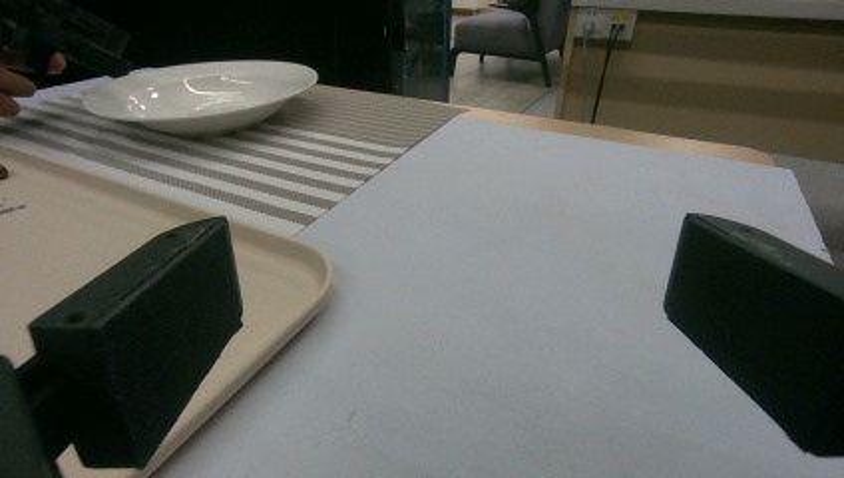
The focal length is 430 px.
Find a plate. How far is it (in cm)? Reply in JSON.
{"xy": [200, 94], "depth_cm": 48.1}
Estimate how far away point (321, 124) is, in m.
0.432
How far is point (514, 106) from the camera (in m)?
2.850
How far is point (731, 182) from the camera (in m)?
0.318
